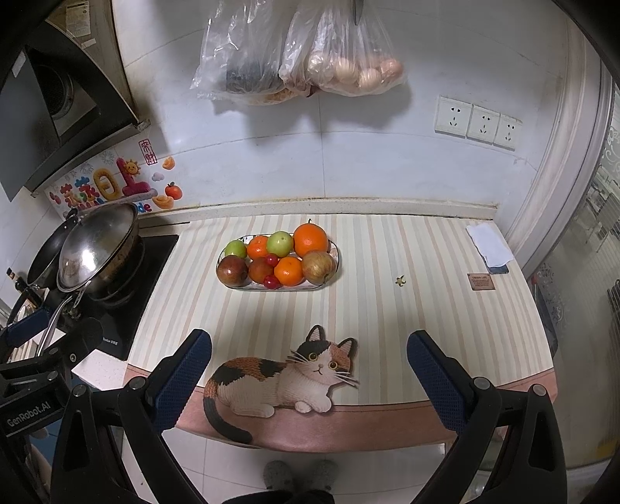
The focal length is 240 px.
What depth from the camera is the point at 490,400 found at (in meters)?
0.05

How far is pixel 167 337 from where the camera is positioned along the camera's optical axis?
1.467ft

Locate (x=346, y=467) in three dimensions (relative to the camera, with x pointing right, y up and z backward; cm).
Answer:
(17.2, -93.1, -78.5)

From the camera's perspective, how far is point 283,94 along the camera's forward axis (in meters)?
0.38

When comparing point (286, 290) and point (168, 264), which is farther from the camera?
point (168, 264)

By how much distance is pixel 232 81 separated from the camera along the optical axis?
29.2 cm

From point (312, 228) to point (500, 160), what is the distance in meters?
0.56

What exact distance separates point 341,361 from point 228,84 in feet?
1.68

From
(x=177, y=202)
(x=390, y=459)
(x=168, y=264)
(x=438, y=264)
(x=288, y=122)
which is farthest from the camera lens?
(x=390, y=459)

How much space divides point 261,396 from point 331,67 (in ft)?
1.87

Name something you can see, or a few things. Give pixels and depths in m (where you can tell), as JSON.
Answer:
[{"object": "fruit plate", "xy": [333, 251]}, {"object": "big orange", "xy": [310, 240], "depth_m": 0.491}]

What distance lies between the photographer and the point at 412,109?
16.13 inches

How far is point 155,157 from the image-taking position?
522mm

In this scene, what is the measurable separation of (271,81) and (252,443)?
614 mm

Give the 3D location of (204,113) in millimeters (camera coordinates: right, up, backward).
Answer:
(-241, 347, -439)

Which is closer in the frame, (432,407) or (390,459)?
(432,407)

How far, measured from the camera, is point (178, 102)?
1.332ft

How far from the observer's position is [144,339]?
0.44 metres
